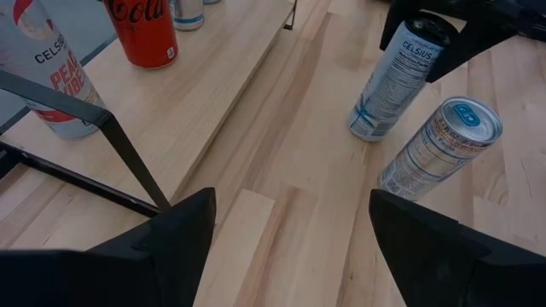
direction to move the white-and-red can at column 38, row 59 to reach the red can at column 139, row 16, left or right: right
Gripper direction (vertical, image) to get closer to the red can at column 139, row 16: up.
